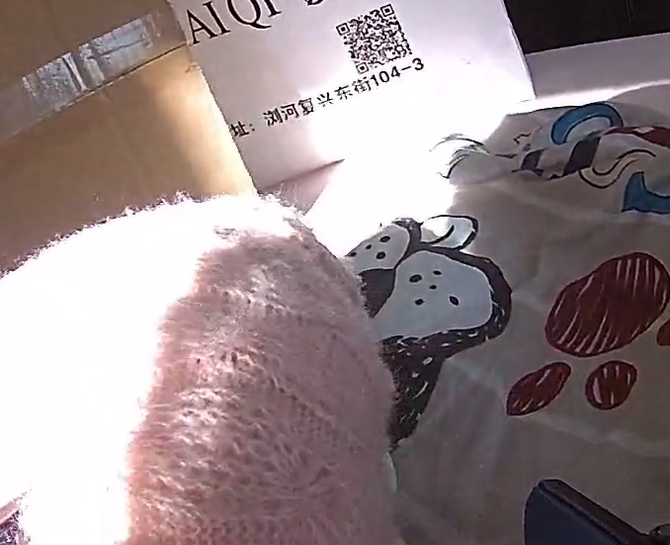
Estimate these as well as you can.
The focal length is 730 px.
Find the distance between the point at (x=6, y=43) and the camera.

14.2in

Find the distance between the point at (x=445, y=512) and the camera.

7.1in

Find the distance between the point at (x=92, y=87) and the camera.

15.2in

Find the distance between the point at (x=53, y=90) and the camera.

14.8in

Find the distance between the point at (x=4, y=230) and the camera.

14.7in

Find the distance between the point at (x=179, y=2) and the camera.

19.2in

